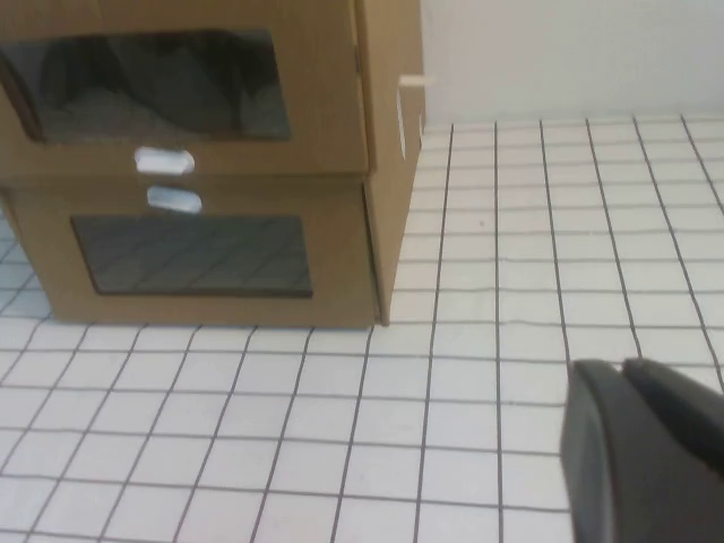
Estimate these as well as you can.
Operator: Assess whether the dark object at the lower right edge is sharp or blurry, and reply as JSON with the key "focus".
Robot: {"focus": "blurry"}
Operator: At what distance from the camera does point (126, 145) appear in inches? Leave out the unit.
Robot: 17.2
Operator: Where along the depth axis is the point at (148, 85), counting from the camera in inches? Leave out the unit.
Robot: 16.1
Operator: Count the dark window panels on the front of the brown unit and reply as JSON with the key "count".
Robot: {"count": 2}
Operator: Straight-line distance, point (647, 253) to the point at (148, 85) in inches? Leave out the unit.
Robot: 15.4
Operator: What is the depth value of point (385, 487) in inches? Leave out the unit.
Robot: 16.3
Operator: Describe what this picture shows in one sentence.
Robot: A brown toy-like cabinet or oven with two dark-windowed doors and pale handles stands on a white surface marked with a dark grid, with a blurry dark object at the lower right edge.
